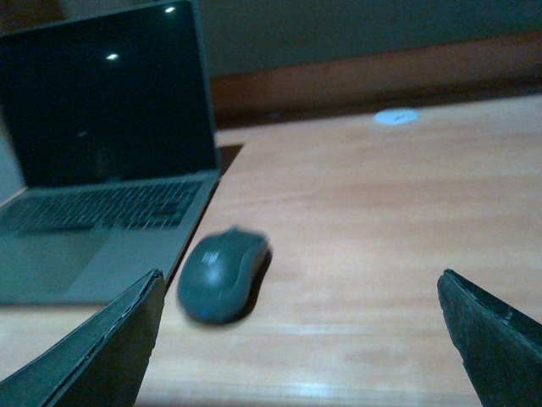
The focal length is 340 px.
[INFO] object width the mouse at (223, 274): 55 mm.
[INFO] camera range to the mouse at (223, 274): 245 mm.
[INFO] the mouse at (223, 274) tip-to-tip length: 81 mm.
